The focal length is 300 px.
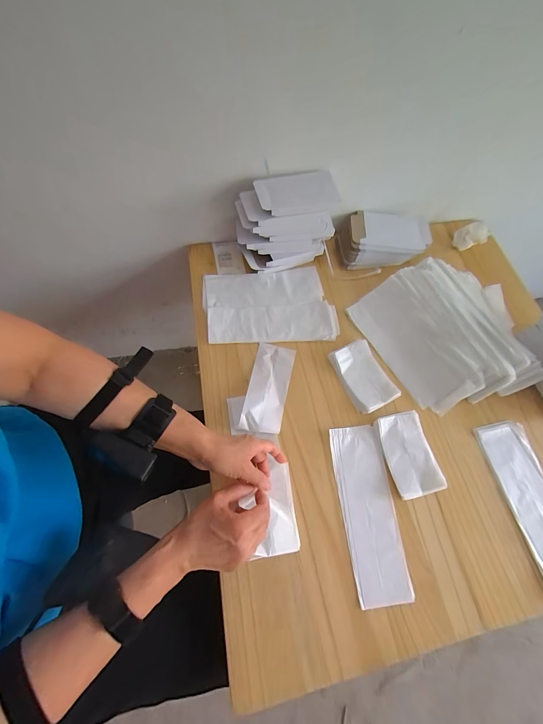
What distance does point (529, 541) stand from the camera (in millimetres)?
467

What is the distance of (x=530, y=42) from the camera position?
1.281 feet

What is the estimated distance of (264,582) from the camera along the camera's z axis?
1.431 ft

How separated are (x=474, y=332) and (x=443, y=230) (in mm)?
337

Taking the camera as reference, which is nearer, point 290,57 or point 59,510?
point 290,57

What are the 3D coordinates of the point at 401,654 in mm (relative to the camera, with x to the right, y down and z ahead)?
(171, 382, 407)

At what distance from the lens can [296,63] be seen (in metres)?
0.28

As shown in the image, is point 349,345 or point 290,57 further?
point 349,345

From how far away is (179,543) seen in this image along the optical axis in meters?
0.34

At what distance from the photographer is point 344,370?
55.9 cm

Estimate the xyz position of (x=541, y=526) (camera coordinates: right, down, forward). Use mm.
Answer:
(430, 260, 474)

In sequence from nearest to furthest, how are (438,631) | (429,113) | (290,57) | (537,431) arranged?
(290,57)
(438,631)
(429,113)
(537,431)

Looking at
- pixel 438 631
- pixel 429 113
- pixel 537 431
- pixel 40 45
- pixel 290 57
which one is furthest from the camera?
pixel 537 431

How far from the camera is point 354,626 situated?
1.374 feet

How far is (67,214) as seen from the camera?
1.816 ft

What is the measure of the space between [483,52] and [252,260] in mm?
463

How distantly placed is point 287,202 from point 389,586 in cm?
63.5

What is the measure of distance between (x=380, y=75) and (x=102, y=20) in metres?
0.32

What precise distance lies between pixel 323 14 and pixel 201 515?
18.93 inches

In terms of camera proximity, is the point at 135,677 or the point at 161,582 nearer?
the point at 161,582

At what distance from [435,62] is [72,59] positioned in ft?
1.46

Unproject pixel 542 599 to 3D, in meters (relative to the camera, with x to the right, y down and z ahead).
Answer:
(0.390, 0.339, 0.434)

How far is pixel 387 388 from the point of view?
1.762 ft
